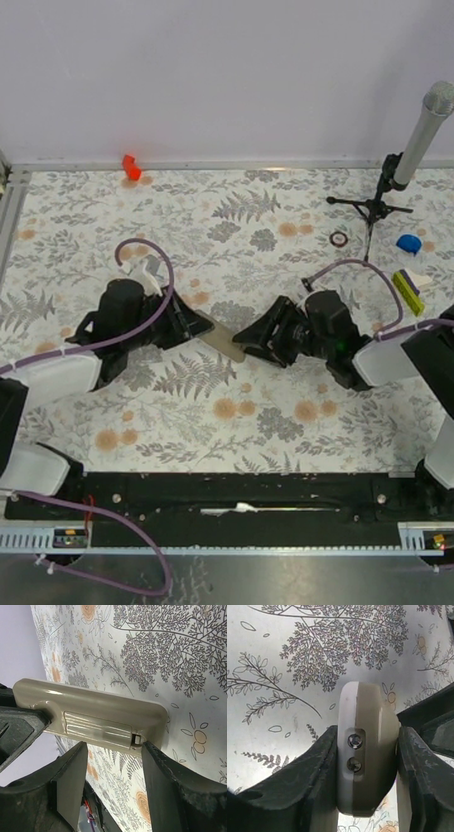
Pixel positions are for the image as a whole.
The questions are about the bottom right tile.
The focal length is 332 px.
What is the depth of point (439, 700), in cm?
23.8
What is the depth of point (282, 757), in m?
0.20
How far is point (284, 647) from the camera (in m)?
0.19
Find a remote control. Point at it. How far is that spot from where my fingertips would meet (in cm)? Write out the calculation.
Where the fingertips would meet: pixel (372, 734), depth ≈ 14.9 cm
Remote control: pixel (362, 727), depth ≈ 11.6 cm
Ahead = object depth - fingertip depth = 11.6 - 14.9 = -3.3 cm
Right of the fingertips ≈ -0.3 cm
Down from the fingertips ≈ -0.6 cm
Total distance = sqrt(ahead^2 + right^2 + down^2) = sqrt((-3.3)^2 + (-0.3)^2 + (-0.6)^2) = 3.4 cm
